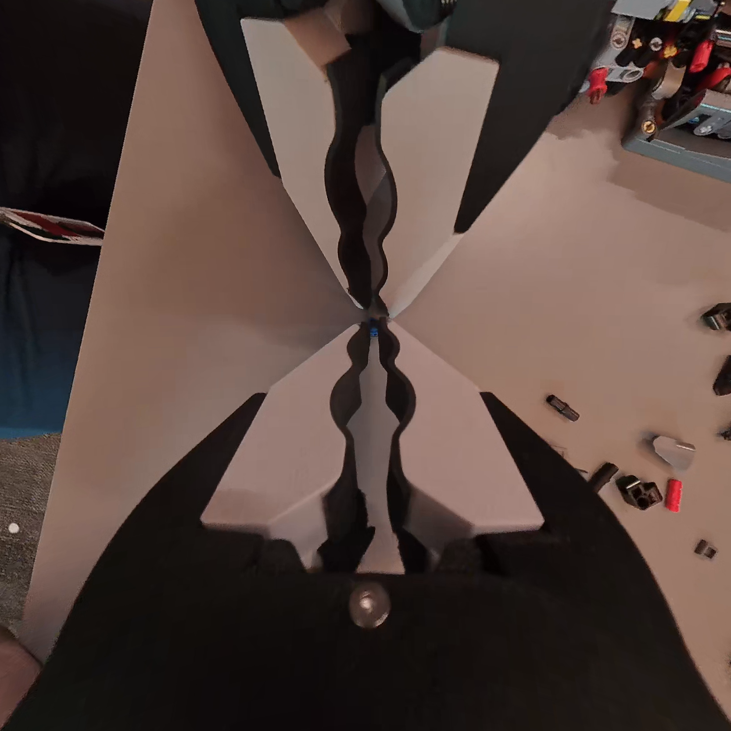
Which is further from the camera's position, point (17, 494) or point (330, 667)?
point (17, 494)

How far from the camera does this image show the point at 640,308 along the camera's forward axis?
171mm

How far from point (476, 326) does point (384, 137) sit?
103 millimetres

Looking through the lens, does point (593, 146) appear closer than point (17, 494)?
Yes

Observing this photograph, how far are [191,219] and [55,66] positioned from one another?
340 millimetres

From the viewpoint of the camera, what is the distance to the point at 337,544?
0.173 meters

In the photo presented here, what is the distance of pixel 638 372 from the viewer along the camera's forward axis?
0.173 meters

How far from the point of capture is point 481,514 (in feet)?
0.214

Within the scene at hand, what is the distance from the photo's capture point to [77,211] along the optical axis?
386mm

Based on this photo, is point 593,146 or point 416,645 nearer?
point 416,645

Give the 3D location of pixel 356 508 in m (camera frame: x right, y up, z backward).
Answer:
(-0.004, -0.069, -0.172)

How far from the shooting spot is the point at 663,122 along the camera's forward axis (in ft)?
0.508

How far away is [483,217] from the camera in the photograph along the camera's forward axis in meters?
0.168

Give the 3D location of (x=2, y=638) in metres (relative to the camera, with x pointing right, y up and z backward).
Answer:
(-0.167, -0.126, -0.170)

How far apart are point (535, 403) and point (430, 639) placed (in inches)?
5.85

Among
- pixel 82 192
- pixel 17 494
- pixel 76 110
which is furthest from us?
pixel 17 494

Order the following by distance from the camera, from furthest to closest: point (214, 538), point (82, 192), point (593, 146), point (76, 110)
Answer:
point (82, 192)
point (76, 110)
point (593, 146)
point (214, 538)

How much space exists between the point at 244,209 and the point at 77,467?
0.144m

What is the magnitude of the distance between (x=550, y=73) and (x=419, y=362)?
7.1 cm

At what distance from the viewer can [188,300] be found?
167 millimetres

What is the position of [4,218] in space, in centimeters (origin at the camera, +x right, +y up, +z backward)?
(-31.8, 13.0, -31.9)

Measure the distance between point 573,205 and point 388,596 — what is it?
7.45 inches

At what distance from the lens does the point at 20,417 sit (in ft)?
1.244
